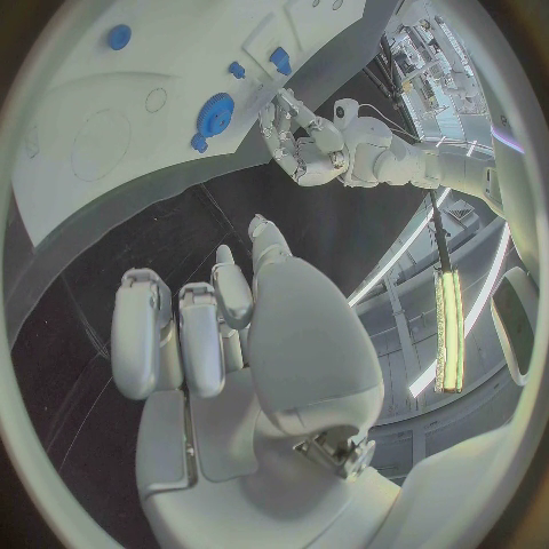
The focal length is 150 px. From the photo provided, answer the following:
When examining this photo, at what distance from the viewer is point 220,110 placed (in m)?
0.159

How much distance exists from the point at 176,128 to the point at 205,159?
12.2 cm

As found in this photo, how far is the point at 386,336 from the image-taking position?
2279 mm

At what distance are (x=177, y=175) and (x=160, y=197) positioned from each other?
0.146 feet

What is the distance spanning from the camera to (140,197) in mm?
174

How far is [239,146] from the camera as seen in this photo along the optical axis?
33.5 centimetres

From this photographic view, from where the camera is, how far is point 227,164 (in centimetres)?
35.5

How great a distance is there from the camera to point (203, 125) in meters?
0.160

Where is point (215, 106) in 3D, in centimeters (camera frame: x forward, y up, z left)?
(15.2, 17.8, 7.2)

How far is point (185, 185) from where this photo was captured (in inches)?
10.65

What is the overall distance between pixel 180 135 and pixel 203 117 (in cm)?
3.7

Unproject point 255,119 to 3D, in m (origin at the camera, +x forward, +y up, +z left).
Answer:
(0.282, 0.280, 0.031)

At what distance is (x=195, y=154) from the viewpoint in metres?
0.220

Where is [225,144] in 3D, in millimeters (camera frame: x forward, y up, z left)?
(277, 221, 93)

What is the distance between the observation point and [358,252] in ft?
3.313

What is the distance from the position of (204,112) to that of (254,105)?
0.453 ft

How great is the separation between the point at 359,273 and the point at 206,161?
1219 mm
